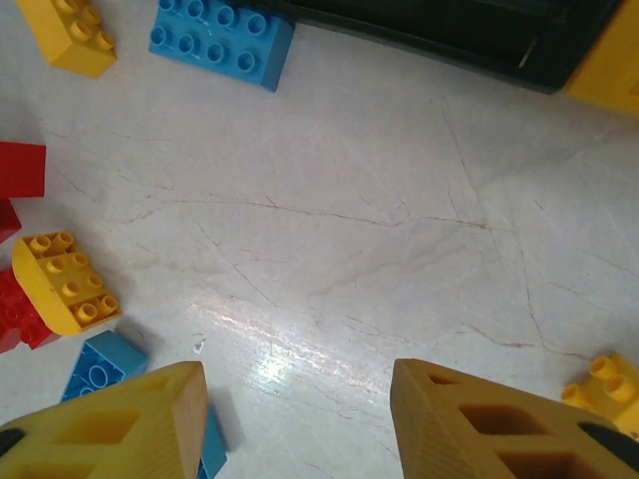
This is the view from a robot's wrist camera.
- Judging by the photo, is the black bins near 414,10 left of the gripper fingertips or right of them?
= right
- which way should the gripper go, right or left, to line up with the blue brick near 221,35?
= left
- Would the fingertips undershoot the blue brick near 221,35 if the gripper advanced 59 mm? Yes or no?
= Yes
